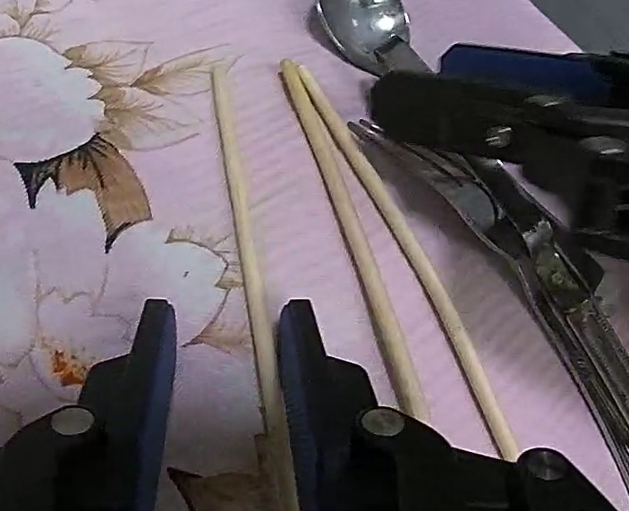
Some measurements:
Can you tell if point (x=157, y=146) is more than 60 mm away from the camera? -> Yes
Tell me how far into the scene point (x=324, y=397) sits, measured from the camera. Answer in a sentence. -> The distance between the lens and point (x=324, y=397) is 90 mm.
what is distance of point (x=370, y=306) to the camera
Answer in a sentence. -> In this image, the depth of point (x=370, y=306) is roughly 143 mm.
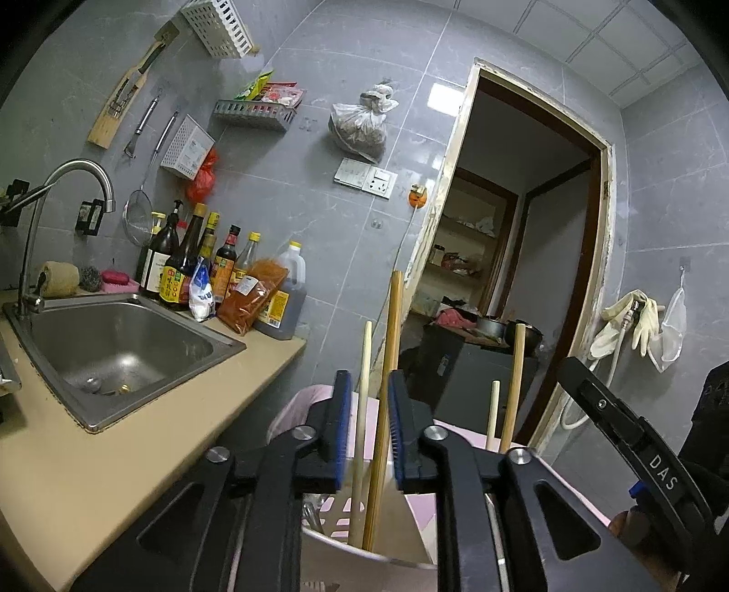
Can you tell if point (x=254, y=86) is more than 400 mm away from the camera? -> Yes
Tell me how far into the scene point (x=173, y=108) sits, measured from the camera. Answer in a sentence. -> The distance between the lens and point (x=173, y=108) is 468 mm.
what is distance of point (x=374, y=463) to the camera
Answer in a sentence. -> In this image, the depth of point (x=374, y=463) is roughly 127 mm.
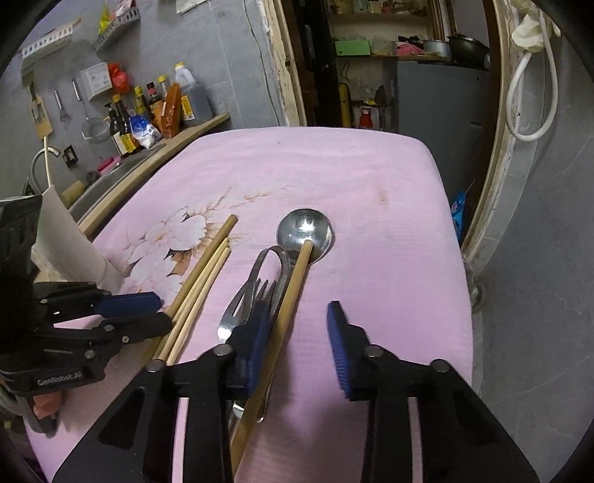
Can you tell if point (x=227, y=59) is more than 900 mm away from the camera? -> No
Tell me how far into the scene point (x=432, y=187) sits, measured from the camera. Answer in a sentence. -> The distance between the lens and point (x=432, y=187) is 203 mm.
what is distance of point (x=366, y=121) to the camera
Answer in a sentence. -> In this image, the depth of point (x=366, y=121) is roughly 1362 mm.
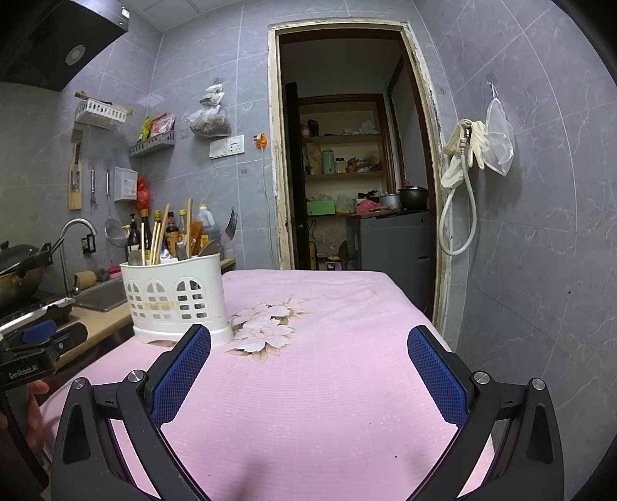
Can you tell if point (x=318, y=130) is more than 1000 mm away from the camera? -> Yes
Tell me how far into the scene point (x=273, y=237) sits, measured from the camera. Answer in a sentence. -> The distance between the lens and point (x=273, y=237) is 1010 mm.
what is distance of point (x=254, y=115) to the camera
Answer in a sentence. -> In this image, the depth of point (x=254, y=115) is roughly 911 mm.
